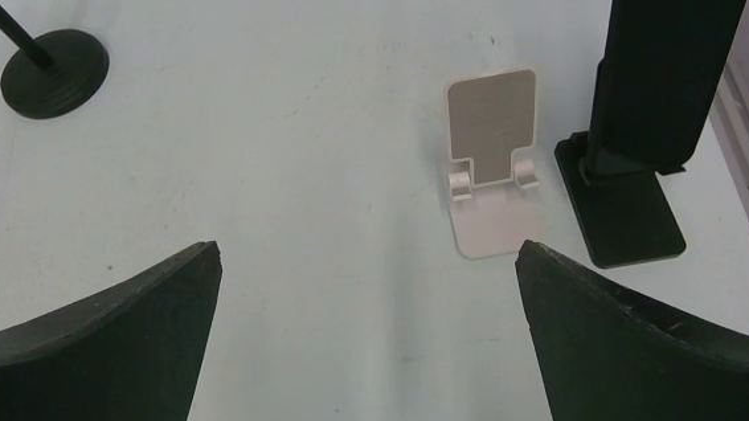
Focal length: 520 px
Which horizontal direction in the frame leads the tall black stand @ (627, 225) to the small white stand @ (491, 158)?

left

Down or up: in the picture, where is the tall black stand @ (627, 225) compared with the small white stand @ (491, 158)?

down

